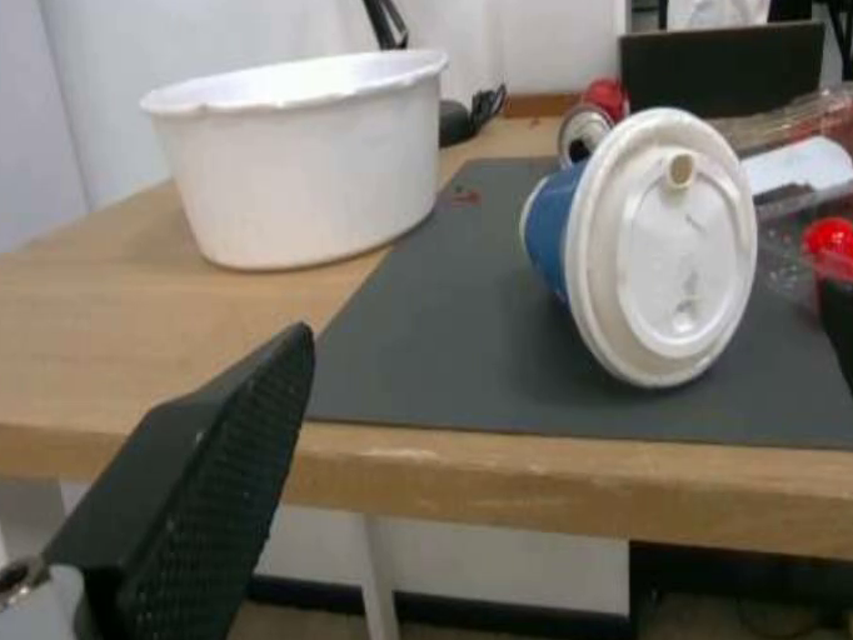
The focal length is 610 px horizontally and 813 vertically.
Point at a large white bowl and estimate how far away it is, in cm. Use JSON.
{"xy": [300, 160], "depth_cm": 38.7}
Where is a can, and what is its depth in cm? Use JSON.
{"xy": [638, 235], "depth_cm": 24.2}
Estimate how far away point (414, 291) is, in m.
0.377
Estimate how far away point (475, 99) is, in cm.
77.2
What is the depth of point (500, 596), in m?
1.155
